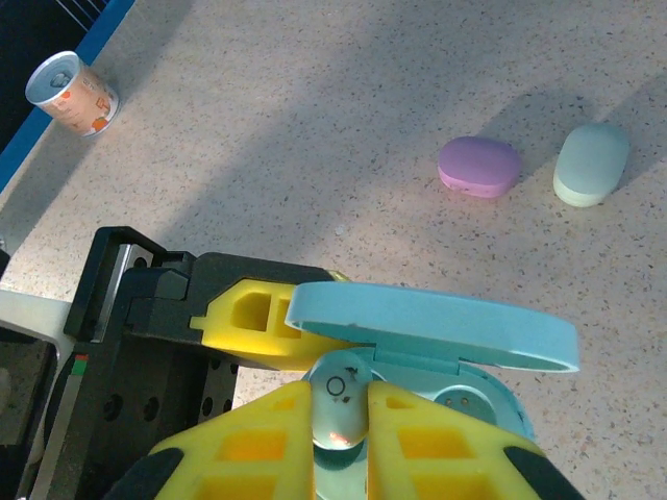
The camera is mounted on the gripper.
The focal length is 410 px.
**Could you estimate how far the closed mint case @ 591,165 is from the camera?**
27.5 cm

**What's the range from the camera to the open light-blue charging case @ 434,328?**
6.9 cm

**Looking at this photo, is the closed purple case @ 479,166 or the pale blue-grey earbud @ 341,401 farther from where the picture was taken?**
The closed purple case

